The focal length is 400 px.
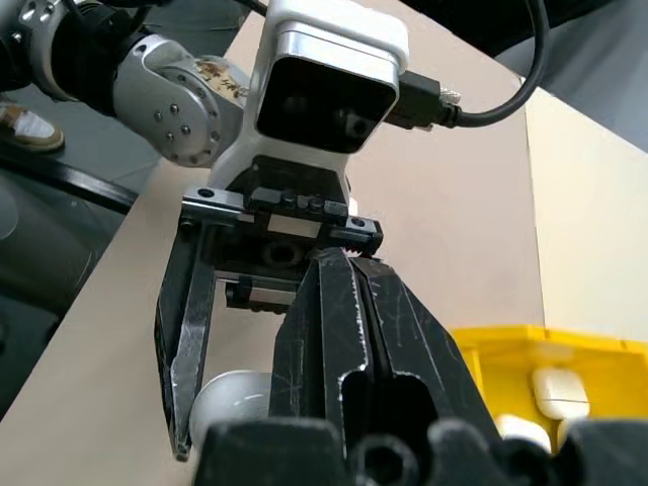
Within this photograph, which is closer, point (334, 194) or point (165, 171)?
point (334, 194)

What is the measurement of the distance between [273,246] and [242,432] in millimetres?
109

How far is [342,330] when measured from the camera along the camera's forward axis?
6.5 centimetres

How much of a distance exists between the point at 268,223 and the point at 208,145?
10.0cm

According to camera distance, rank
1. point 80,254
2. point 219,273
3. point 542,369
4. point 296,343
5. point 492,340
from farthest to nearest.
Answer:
1. point 80,254
2. point 542,369
3. point 492,340
4. point 219,273
5. point 296,343

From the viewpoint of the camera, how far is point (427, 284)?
35.6 centimetres

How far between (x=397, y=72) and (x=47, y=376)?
0.24 m

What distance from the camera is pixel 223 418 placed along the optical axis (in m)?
0.10

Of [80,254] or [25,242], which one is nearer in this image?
[25,242]

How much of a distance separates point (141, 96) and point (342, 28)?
146mm

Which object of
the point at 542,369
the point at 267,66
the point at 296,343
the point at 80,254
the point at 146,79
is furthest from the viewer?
the point at 80,254

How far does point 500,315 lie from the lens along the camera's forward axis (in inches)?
14.86

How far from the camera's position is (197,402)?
10.5 centimetres

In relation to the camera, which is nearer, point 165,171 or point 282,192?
point 282,192

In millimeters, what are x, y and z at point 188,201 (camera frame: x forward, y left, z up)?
(137, 45, 14)

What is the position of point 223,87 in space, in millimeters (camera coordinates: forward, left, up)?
(210, 51, 81)

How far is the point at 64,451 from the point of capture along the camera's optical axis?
0.693 feet

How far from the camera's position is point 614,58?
987 millimetres

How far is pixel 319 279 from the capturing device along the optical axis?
76mm

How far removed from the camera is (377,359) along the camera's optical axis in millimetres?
63

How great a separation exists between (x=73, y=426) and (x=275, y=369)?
216 mm

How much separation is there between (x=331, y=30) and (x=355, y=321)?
0.09 metres

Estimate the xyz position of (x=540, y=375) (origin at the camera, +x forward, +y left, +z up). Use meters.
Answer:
(0.331, -0.183, -0.111)
